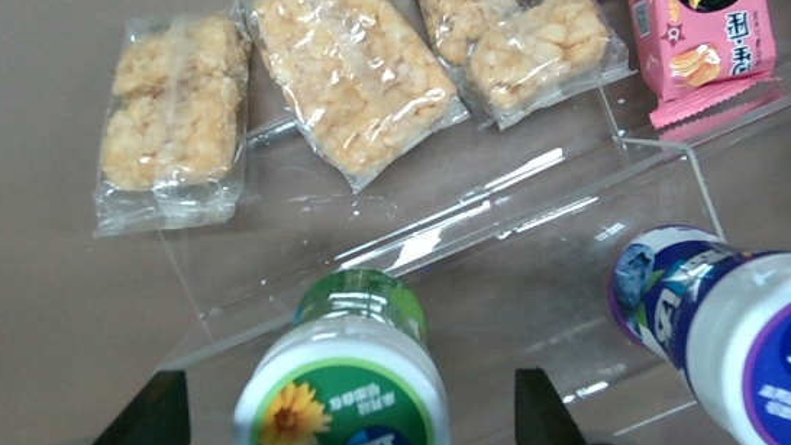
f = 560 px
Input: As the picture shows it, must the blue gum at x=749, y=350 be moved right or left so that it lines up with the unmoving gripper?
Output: left
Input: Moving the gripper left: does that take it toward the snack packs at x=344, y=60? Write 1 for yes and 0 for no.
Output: 1
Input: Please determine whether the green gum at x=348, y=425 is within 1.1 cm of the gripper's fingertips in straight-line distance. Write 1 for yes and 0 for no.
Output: 0
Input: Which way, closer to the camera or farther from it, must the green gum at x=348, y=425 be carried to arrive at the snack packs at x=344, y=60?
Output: farther
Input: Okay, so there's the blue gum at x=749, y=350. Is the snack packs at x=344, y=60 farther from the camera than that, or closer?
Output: farther
